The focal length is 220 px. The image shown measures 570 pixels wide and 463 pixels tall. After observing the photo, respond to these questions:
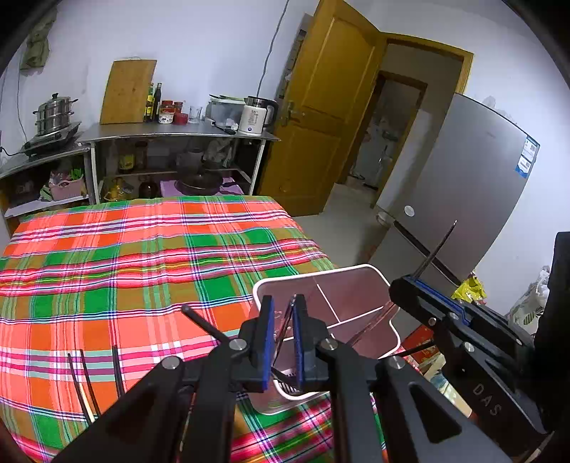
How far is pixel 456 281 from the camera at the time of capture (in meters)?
0.770

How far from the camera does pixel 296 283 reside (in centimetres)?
19.7

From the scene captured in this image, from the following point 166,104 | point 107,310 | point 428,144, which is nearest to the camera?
point 107,310

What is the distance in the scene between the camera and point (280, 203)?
1786 mm

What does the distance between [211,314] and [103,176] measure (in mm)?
1329

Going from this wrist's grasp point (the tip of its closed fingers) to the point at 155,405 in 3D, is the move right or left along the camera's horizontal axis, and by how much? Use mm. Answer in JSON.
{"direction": "left", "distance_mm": 38}

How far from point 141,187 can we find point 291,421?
1.589 metres

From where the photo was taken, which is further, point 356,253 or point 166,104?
point 356,253

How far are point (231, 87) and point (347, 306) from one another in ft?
5.298

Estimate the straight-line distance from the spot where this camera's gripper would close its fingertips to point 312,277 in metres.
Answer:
0.078

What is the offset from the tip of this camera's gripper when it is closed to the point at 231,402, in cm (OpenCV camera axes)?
(-1.5, 1.4, -7.7)

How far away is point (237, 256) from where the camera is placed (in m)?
0.383

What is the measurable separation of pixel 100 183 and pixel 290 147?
1301mm

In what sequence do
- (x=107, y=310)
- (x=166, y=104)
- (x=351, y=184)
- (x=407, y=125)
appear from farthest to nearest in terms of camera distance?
1. (x=351, y=184)
2. (x=407, y=125)
3. (x=166, y=104)
4. (x=107, y=310)

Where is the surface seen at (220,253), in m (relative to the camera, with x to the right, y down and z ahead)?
(-0.106, 0.016, 0.373)

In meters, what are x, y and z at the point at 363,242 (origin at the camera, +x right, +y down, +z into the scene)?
(0.802, -0.028, 2.057)

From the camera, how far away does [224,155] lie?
1.408 metres

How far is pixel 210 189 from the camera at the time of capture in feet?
4.055

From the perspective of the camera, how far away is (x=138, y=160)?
112.4 centimetres

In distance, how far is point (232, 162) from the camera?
155.0cm

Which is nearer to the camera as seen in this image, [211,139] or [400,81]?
[211,139]

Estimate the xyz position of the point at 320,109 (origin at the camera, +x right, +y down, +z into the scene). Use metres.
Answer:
(0.283, -0.984, 1.366)

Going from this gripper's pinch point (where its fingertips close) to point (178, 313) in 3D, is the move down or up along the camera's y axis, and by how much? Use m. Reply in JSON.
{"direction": "down", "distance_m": 0.059}

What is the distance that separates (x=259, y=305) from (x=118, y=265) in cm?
27.3

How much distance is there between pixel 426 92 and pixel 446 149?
210.2 centimetres

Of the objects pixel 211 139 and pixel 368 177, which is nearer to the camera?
pixel 211 139

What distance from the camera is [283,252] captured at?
0.427 m
